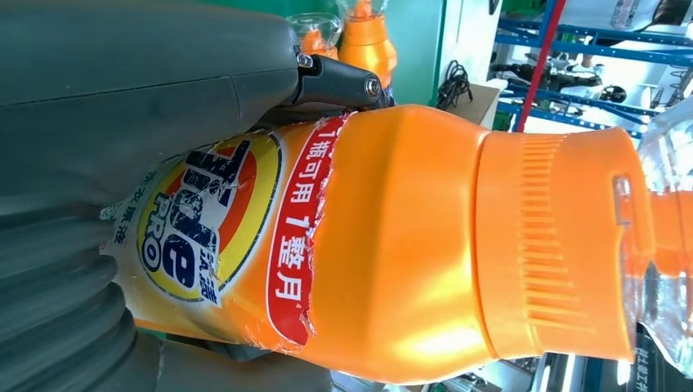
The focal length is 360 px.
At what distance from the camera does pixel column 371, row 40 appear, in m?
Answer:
0.427 metres
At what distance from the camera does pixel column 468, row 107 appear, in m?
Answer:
0.879 metres
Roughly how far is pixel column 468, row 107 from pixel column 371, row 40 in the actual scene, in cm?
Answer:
52.9 centimetres
